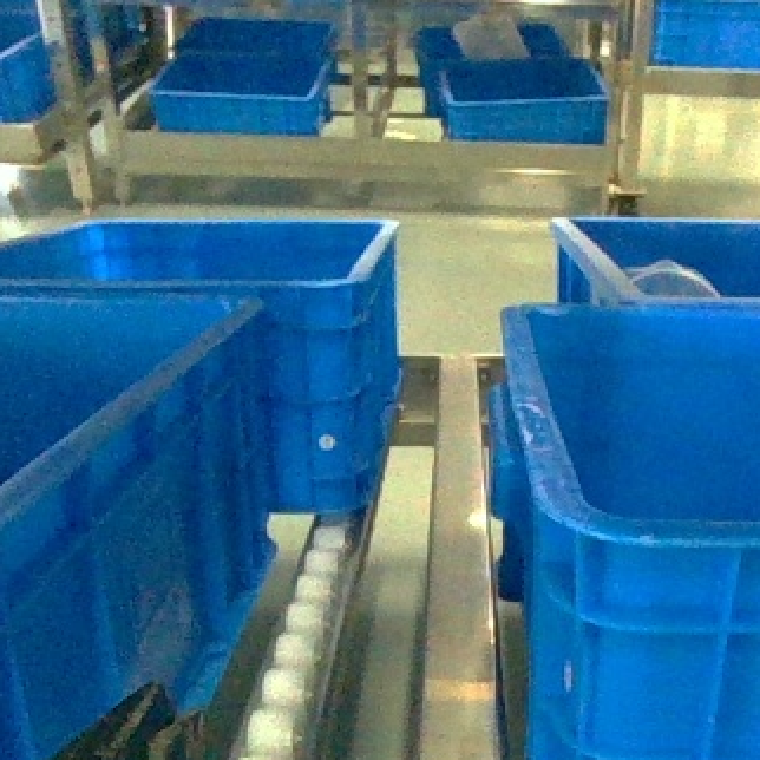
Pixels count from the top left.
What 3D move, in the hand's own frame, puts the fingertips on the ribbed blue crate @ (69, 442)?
It's 6.1 inches to the left, 2.9 inches down and 8.3 inches forward.
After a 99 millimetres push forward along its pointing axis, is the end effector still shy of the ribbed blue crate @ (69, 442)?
yes
